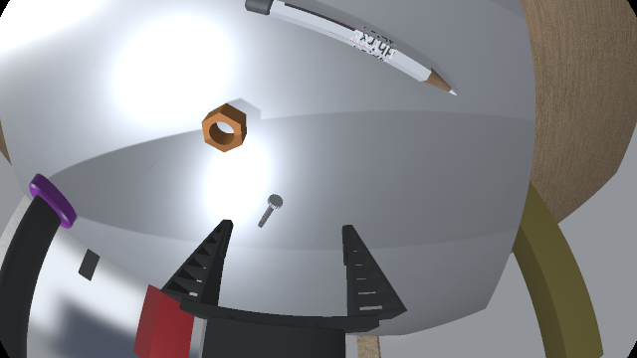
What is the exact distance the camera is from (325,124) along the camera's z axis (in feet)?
0.34

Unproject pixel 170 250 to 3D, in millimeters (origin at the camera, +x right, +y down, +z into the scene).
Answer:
(-166, 80, 202)

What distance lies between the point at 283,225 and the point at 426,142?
4.48 inches

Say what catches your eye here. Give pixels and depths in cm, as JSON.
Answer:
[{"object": "pencil", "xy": [349, 36], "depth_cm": 6.8}, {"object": "nut", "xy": [221, 136], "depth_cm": 10.2}, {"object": "bolt", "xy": [274, 203], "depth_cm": 13.2}]

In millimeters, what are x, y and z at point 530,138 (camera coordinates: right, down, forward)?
(153, -29, 106)

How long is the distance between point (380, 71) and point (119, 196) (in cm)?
21.6

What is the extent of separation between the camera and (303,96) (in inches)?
3.70

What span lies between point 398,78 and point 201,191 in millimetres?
135

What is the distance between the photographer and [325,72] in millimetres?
86

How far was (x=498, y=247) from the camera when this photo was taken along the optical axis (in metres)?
0.23

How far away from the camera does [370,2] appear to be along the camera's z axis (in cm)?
6.5

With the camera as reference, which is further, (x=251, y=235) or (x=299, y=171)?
(x=251, y=235)

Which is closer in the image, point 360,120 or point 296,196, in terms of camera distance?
point 360,120

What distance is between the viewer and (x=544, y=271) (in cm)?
50.9

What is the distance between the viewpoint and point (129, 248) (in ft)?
0.70

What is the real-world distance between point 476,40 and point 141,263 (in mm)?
430

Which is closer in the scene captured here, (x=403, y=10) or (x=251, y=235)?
(x=403, y=10)

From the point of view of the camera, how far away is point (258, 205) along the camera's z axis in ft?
0.48
